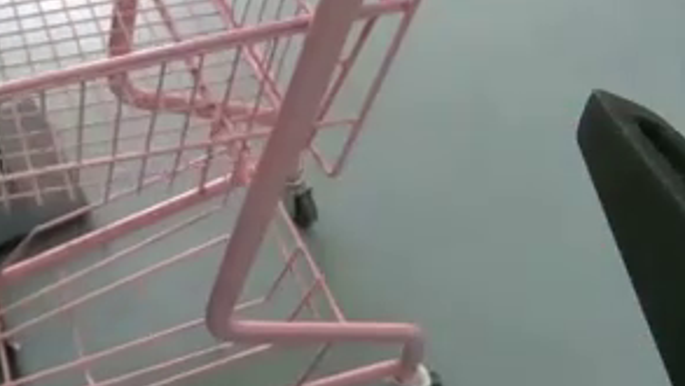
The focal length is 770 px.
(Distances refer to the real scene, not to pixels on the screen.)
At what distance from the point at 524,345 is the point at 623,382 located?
14.9 cm

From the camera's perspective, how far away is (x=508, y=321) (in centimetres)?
129.6

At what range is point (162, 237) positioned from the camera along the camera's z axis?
1.235 m

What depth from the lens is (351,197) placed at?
4.558ft

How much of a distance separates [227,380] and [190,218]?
284mm

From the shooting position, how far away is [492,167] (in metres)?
1.476

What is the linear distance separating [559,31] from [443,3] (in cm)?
25.4

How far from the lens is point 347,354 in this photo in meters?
1.159

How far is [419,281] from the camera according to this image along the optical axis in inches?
51.76

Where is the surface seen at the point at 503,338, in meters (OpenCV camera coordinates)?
(0.244, 0.226, 1.278)

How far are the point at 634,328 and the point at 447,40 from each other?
2.218ft

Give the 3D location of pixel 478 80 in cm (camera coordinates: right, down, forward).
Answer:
(26.5, -22.8, 160.2)

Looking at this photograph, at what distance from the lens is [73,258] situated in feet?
3.836

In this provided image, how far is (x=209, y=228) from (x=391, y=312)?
1.064 ft

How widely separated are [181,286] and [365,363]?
0.306m

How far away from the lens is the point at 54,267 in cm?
112.5

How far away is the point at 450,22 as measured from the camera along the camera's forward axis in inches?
66.84

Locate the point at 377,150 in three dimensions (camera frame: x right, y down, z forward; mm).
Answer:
(58, -79, 1457)
